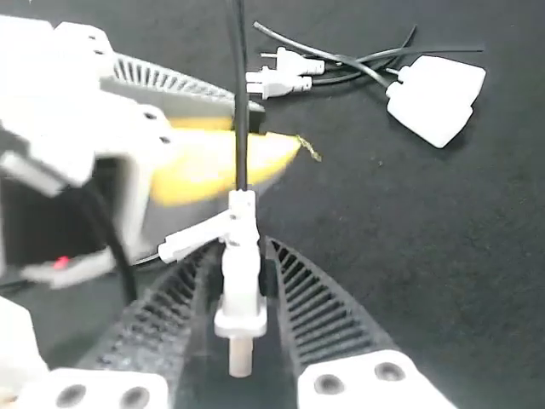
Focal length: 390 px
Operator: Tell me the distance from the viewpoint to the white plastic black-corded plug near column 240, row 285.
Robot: 0.115 meters
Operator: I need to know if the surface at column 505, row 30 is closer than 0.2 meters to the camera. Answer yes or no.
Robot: no
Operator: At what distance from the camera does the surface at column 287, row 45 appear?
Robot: 0.330 meters
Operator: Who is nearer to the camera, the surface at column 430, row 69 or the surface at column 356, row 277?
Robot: the surface at column 356, row 277
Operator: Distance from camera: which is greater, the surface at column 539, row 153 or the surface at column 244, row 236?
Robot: the surface at column 539, row 153
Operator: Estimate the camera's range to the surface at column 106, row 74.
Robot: 0.125 meters
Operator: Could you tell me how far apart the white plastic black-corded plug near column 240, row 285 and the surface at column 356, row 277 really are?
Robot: 0.119 meters
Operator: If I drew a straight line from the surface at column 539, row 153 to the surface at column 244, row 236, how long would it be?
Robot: 0.230 meters
